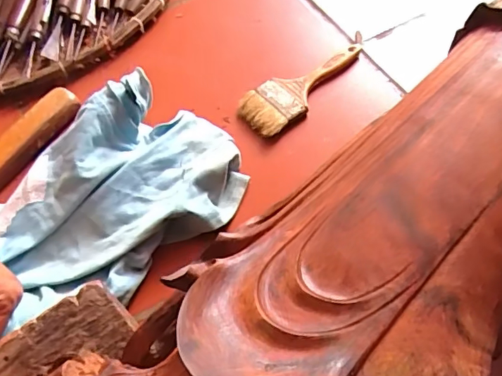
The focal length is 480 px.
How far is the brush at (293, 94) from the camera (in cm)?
59.1
